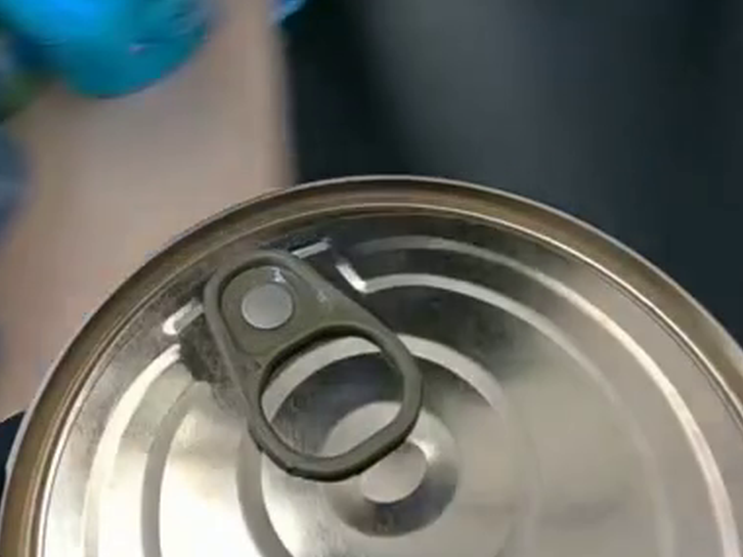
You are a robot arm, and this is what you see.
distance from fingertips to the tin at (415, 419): 35 millimetres
